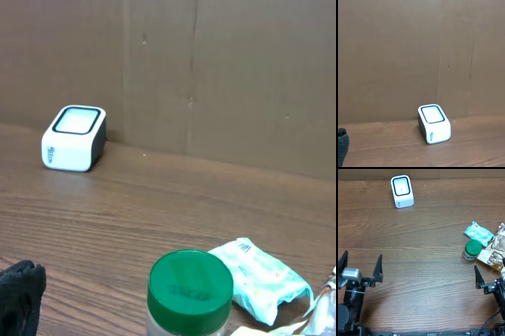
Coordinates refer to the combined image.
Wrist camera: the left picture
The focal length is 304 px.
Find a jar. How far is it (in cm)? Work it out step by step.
Pixel: (191, 291)
Edge pixels: (147, 292), (232, 292)
Span in the image = 232 - 147 = 85 px
Real span ≈ 6.1 cm
Distance from the camera = focal length * real span / span in the image = 304 * 6.1 / 85 = 21.8 cm
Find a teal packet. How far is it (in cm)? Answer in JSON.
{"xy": [261, 276], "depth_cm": 32.0}
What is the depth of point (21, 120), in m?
0.742
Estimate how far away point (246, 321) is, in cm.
29.3
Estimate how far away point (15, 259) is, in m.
0.341
